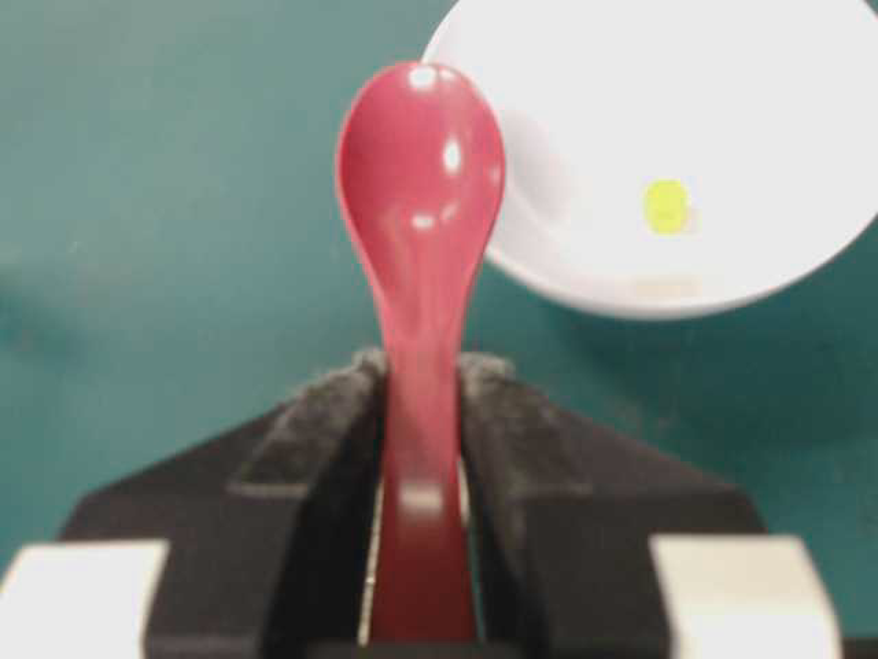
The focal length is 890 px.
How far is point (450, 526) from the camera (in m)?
0.15
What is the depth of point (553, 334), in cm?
31.9
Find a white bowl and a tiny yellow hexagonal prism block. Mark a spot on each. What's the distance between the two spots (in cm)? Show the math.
White bowl: pixel (768, 83), depth: about 32.7 cm
Tiny yellow hexagonal prism block: pixel (666, 206), depth: about 31.1 cm
Difference in the image plane: about 6.4 cm
Depth difference = 32.7 - 31.1 = 1.6 cm
Straight-line distance = sqrt(difference in the image plane^2 + depth difference^2) = sqrt(6.4^2 + 1.6^2) = 6.6 cm
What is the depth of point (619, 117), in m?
0.34
